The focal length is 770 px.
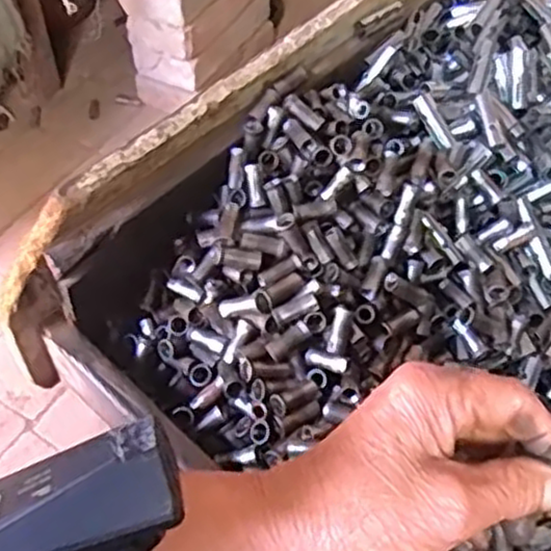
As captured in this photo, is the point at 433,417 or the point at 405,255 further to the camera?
the point at 405,255

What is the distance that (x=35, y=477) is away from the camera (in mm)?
253

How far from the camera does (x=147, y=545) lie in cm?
25.5

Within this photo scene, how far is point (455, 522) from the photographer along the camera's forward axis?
0.900 ft

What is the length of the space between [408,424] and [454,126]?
0.254 metres

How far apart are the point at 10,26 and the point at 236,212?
81.6 cm

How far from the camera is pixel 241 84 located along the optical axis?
45.2cm

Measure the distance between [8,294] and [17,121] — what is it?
0.843m

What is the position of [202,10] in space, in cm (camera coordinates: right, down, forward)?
(-10.4, -37.8, 107.5)

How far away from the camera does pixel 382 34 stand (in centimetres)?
51.0

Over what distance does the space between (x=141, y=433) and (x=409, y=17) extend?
0.379 metres

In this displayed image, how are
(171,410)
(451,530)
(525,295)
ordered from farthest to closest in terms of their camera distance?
(525,295) → (171,410) → (451,530)

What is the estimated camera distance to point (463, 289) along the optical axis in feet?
1.522

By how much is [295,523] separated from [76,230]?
203 mm

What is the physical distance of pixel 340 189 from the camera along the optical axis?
0.446 metres

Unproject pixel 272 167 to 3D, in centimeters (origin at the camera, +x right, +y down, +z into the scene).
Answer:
(-0.1, -6.4, 45.0)

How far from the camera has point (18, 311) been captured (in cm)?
41.6

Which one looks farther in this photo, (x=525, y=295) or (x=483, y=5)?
(x=483, y=5)

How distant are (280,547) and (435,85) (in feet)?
1.031

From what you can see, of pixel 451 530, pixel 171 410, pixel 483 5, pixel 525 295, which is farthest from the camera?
pixel 483 5

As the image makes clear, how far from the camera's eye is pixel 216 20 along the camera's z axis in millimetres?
1105

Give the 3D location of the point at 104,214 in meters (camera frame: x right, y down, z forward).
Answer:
(-0.092, -0.033, 0.410)
